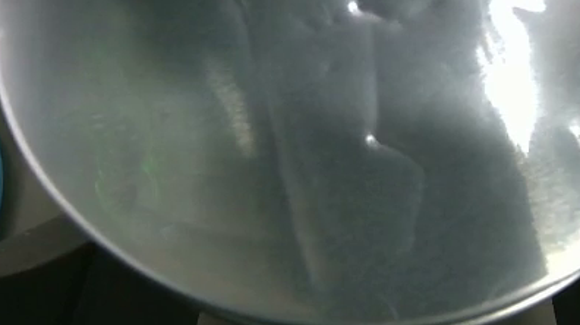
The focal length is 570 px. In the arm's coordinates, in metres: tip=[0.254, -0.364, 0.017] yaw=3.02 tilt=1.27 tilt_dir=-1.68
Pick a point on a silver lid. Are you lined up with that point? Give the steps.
Silver lid: pixel (365, 22)
Where the gripper would land, going straight down: (375, 156)
Gap right in the image ≈ 0.004 m
Gap up in the image ≈ -0.011 m (as if seen from straight overhead; perspective puts the point's pixel above the landing spot)
Image right, in the arm's axes = (cos(yaw), sin(yaw)) = (cos(3.02), sin(3.02)) = (-0.993, 0.121)
Image up, in the arm's axes = (-sin(yaw), cos(yaw)) = (-0.121, -0.993)
Move = gap right × image right + gap up × image up = 0.004 × (-0.993, 0.121) + (-0.011) × (-0.121, -0.993) = (-0.003, 0.011) m
Target = tip + move = (0.254, -0.364) + (-0.003, 0.011) = (0.251, -0.353) m
Distance to move = √((-0.003)² + 0.011²) = 0.011 m
Lined up (within 0.02 m)? 0.011 < 0.02, so yes
